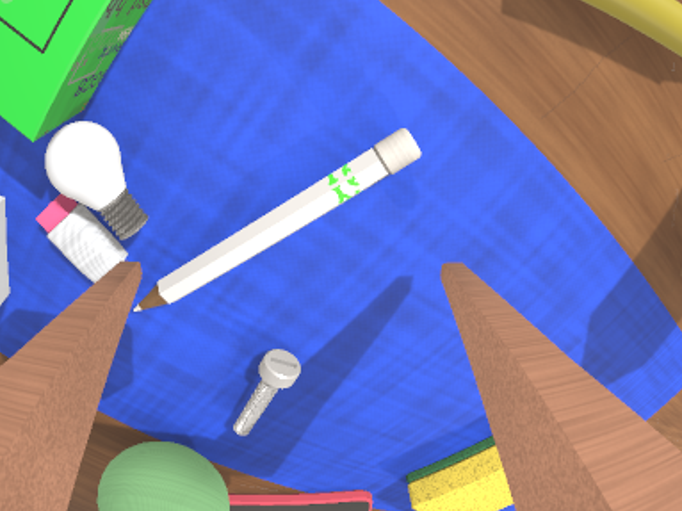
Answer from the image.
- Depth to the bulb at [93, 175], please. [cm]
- 10.2 cm
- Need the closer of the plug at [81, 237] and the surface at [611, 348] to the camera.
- The plug at [81, 237]
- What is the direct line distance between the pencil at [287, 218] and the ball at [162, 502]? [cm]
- 14.0 cm
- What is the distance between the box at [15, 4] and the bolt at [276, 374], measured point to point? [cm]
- 14.5 cm
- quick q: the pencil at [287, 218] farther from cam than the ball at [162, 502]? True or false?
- False
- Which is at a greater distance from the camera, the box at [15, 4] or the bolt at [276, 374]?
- The bolt
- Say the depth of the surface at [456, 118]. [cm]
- 12.5 cm
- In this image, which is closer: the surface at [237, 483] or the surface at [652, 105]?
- The surface at [652, 105]
